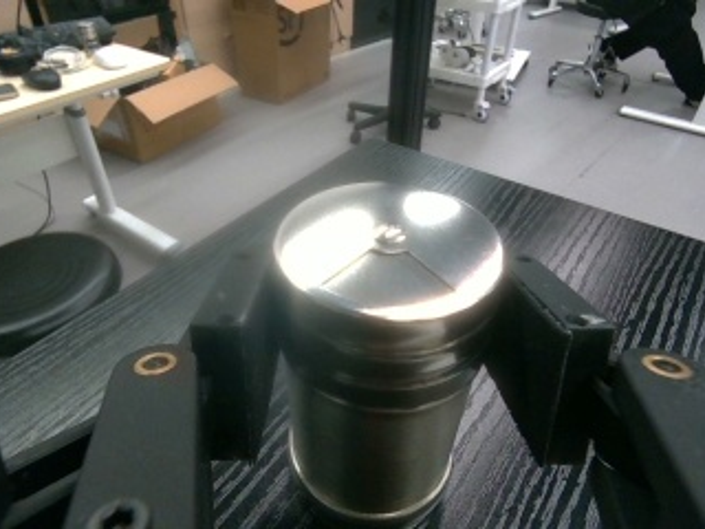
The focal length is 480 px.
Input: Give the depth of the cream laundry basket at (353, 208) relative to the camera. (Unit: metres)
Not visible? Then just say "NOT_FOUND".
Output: NOT_FOUND
Input: Do you see a canister anywhere? Return a boolean.
Output: True
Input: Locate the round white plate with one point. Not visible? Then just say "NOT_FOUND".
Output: NOT_FOUND
